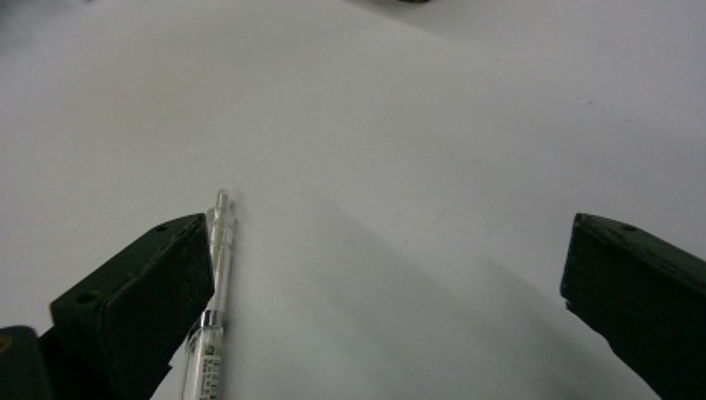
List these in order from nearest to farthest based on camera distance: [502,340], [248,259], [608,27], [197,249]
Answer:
[197,249] < [502,340] < [248,259] < [608,27]

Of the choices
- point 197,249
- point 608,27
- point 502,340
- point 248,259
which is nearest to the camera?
point 197,249

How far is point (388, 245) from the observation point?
136mm

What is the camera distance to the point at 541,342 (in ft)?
0.360

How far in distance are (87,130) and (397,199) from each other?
18.9 cm

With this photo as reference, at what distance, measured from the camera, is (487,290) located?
0.396 ft

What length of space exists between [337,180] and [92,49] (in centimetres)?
23.2

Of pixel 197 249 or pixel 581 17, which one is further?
pixel 581 17

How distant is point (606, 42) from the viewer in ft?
0.542

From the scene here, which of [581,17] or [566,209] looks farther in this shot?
[581,17]

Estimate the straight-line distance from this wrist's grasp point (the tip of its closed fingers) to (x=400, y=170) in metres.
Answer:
0.046

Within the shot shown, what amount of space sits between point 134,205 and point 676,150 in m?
0.229

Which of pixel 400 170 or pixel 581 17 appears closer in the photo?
pixel 400 170

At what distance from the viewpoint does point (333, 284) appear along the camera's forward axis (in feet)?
0.435

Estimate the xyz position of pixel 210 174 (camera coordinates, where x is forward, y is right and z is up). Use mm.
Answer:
(173, -68, 13)

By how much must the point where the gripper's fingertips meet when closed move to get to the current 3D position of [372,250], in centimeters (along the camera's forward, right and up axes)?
(2.4, -0.1, -1.1)

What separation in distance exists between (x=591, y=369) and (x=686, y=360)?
0.047 metres

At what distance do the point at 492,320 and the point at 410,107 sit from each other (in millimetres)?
100

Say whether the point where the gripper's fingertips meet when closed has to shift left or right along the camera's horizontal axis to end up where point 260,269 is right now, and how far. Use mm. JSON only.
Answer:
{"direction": "left", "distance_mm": 45}

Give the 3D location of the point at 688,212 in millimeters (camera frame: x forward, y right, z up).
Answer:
(120, 113, -4)

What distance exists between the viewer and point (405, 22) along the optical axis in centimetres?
20.3

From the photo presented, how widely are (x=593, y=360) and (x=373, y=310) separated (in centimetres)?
6.7

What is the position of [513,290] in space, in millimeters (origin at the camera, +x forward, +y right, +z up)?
(119, 54, -30)

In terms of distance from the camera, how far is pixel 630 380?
0.101m

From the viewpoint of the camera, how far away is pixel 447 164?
0.489 feet

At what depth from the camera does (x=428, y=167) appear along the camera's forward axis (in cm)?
15.0

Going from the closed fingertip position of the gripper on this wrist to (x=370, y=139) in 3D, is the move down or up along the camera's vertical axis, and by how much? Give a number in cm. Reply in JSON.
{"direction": "up", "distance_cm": 3.6}
